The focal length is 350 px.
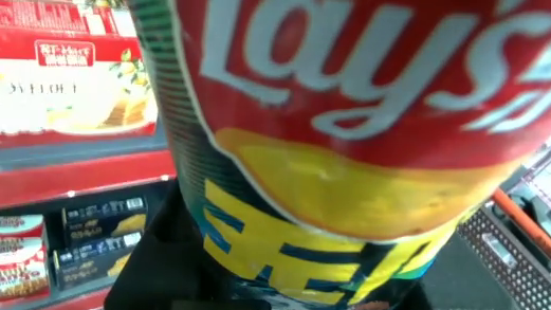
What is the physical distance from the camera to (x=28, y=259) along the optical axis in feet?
1.797

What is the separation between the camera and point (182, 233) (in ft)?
0.284

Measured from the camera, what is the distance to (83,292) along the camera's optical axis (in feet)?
2.145

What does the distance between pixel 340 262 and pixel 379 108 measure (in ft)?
0.108

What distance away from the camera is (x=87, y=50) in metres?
0.325

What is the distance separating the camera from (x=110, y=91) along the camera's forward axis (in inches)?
14.54

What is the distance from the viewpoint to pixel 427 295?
76 millimetres

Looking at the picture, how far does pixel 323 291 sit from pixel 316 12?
2.17 inches

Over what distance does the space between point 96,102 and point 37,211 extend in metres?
0.365

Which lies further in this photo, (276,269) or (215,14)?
(276,269)

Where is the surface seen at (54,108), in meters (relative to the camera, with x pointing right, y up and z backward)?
(-0.228, 0.048, -0.354)

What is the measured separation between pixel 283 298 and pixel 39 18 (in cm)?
34.1

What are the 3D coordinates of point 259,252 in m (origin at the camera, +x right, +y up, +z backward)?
(-0.003, -0.018, -0.067)

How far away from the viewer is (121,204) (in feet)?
2.290

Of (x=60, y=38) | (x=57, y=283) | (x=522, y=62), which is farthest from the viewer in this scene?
(x=57, y=283)

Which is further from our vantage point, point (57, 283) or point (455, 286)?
point (57, 283)

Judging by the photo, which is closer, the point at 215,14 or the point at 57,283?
the point at 215,14

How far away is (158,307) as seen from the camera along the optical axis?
73 millimetres

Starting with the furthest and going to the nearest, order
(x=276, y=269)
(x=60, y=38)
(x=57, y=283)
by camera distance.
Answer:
1. (x=57, y=283)
2. (x=60, y=38)
3. (x=276, y=269)

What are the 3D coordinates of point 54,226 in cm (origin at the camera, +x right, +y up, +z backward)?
(-40.9, -13.3, -64.1)

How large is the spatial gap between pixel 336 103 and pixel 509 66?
0.064 feet

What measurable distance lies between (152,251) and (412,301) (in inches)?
2.36

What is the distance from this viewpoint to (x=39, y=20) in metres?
0.299
